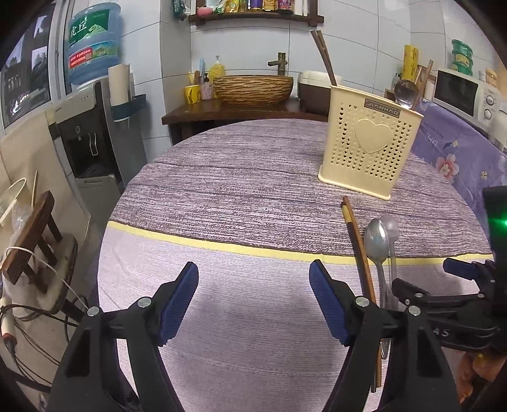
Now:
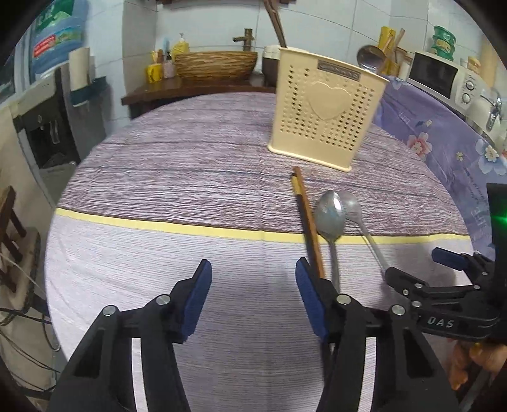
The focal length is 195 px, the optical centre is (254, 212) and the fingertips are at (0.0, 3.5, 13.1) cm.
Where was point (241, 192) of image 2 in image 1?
[300, 219]
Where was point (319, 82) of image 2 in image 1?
[366, 119]
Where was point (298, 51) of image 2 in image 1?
[347, 90]
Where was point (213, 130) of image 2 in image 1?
[264, 157]
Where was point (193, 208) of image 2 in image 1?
[259, 232]
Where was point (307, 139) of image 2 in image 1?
[354, 170]
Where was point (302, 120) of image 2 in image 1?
[350, 153]
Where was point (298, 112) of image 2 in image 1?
[347, 146]
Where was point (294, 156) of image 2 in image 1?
[341, 185]
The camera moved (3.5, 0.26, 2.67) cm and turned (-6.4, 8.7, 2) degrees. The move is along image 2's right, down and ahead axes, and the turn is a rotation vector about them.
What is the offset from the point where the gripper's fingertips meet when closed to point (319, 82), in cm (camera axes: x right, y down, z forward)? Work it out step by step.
Match in image 1: (366, 119)
Lens distortion: too large to triangulate
Depth ~ 18.6 cm
Right of the camera ~ 7.9 cm
Down from the camera ~ -15.7 cm
Offset = (right, down, depth) - fingertips = (7.9, -15.7, 18.6) - (0.0, 3.5, 13.1) = (7.9, -19.2, 5.5) cm
If I closed now, would that point be between the fingertips? no
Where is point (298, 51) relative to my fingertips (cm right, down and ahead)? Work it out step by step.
Match in image 1: (347, 90)
Lens distortion: too large to triangulate
Depth ~ 16.2 cm
Right of the camera ~ 5.0 cm
Down from the camera ~ -18.5 cm
Offset = (right, down, depth) - fingertips = (5.0, -18.5, 16.2) - (0.0, 3.5, 13.1) = (5.0, -22.0, 3.1) cm
If I closed now, would that point be between the fingertips? no
